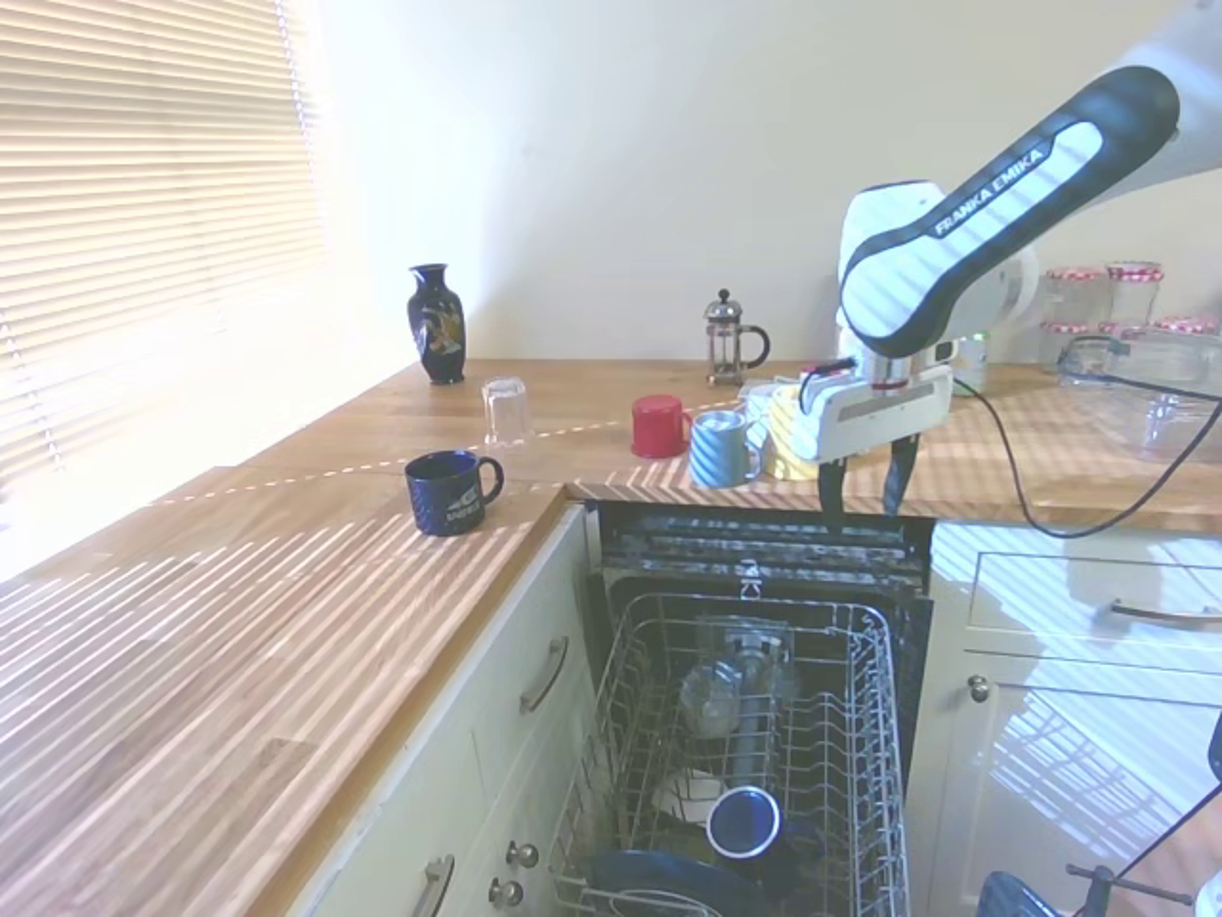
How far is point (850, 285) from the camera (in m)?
0.62
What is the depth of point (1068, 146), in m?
0.49
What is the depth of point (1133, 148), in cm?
46.4
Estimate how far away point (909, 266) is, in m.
0.58
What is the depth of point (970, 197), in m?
0.54
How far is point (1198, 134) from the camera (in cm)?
45.8
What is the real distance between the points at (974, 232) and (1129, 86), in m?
0.12
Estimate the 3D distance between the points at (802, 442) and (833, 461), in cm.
4.7
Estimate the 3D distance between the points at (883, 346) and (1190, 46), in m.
0.26
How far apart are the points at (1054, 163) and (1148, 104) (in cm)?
5.5
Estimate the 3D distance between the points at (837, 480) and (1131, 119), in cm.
40.2
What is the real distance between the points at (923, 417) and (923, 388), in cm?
3.1
